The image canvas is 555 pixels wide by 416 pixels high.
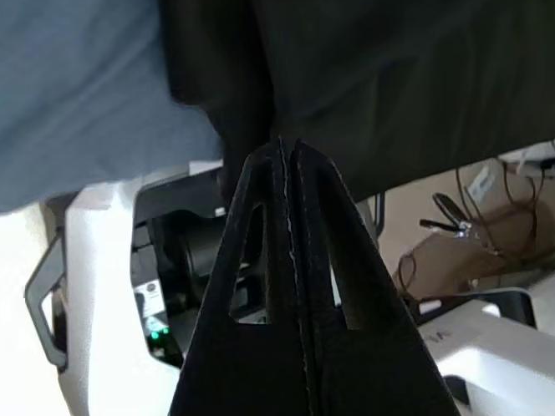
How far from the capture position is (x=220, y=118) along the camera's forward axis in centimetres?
27.9

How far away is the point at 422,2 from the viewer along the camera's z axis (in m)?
0.31

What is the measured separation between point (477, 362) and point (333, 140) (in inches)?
10.37

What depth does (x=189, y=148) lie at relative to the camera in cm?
33.0

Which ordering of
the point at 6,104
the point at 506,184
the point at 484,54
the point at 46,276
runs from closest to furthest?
1. the point at 6,104
2. the point at 484,54
3. the point at 46,276
4. the point at 506,184

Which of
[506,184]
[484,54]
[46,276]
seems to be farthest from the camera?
[506,184]

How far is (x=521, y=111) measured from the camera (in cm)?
42.6

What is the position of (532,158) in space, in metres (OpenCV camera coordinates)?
(0.626, -0.125, 1.387)

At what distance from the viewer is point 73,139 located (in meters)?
0.29

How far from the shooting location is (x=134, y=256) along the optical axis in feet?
2.57

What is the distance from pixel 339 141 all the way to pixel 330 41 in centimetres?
5.3

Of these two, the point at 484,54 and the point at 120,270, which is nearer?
the point at 484,54

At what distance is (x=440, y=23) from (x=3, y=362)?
80.6 cm

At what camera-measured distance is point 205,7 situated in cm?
25.5

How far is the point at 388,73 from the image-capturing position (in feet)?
1.05

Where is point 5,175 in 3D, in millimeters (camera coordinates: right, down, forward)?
(-143, -17, 276)

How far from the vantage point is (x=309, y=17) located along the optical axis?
0.28 m

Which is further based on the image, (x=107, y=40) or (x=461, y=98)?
(x=461, y=98)

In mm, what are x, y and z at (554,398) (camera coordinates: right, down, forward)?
(193, 134, 403)

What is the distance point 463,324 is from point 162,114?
0.33 meters

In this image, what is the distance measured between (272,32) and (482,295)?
1.189 feet

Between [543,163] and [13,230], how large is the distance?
4.082 ft

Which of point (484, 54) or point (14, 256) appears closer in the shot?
point (484, 54)
